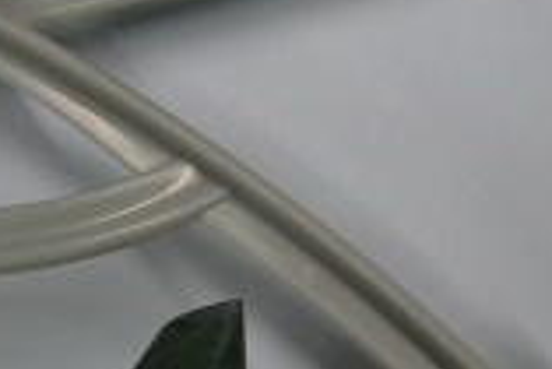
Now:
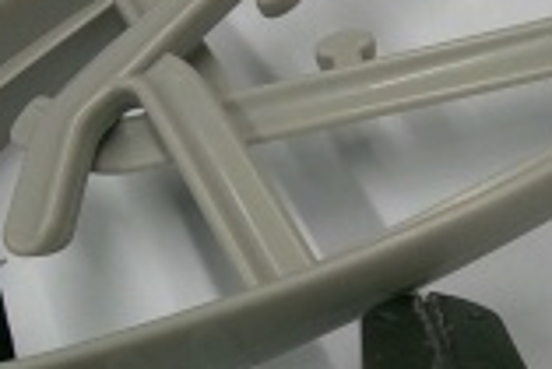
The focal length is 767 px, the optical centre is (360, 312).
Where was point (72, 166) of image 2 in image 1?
out of view
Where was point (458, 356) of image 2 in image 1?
on the gripper
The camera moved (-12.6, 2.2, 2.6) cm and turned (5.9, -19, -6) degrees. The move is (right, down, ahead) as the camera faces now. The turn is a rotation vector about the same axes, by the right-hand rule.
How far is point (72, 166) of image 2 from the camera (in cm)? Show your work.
Same point in image 1: out of view, so can't triangulate
Estimated depth ≈ 11.0 cm
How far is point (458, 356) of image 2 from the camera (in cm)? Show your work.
Same point in image 1: it moves with the camera, so can't triangulate
Estimated depth ≈ 8.1 cm
